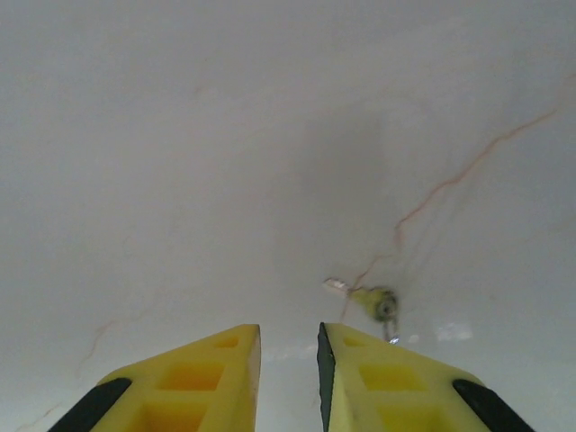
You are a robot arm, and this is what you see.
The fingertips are 4.9 cm off the floor.
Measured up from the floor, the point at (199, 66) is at 0.0 cm.
